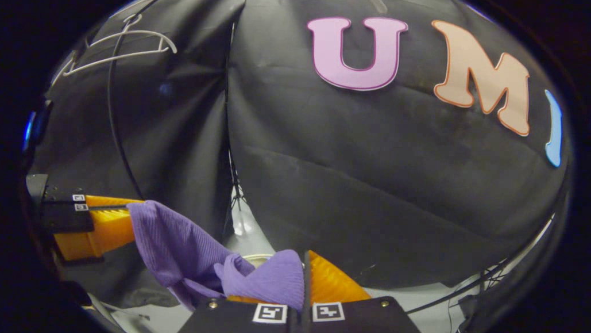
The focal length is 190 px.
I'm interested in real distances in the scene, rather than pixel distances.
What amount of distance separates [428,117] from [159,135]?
75.9 cm

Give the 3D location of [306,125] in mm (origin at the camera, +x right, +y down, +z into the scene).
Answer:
(33, -137, 527)

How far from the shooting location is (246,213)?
0.797 metres

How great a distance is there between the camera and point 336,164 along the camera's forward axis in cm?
51.6

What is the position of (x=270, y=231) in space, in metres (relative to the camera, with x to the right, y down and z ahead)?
(-0.109, 0.313, 0.731)

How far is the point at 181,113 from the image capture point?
49.2cm

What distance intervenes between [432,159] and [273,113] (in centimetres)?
49.2

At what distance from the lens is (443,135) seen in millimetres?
349

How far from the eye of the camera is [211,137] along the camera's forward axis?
603 mm

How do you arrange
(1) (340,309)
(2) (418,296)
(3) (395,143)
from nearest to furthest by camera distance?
1. (1) (340,309)
2. (3) (395,143)
3. (2) (418,296)

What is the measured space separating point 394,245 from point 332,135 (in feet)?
1.471

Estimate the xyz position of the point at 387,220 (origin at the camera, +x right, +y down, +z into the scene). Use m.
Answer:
(0.278, 0.181, 0.481)

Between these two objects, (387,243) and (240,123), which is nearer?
(387,243)

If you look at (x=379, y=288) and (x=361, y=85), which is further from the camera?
(x=379, y=288)

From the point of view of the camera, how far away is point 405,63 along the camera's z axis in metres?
0.338

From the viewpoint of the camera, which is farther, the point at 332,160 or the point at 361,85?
the point at 332,160

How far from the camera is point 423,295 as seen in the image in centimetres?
51.0

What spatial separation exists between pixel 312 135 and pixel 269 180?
0.240 m

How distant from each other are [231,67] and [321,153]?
0.509 metres

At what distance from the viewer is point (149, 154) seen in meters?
0.438

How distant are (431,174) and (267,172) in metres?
0.516

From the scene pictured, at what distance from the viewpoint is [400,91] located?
38.1 cm

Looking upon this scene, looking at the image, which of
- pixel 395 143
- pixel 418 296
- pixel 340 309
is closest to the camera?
pixel 340 309
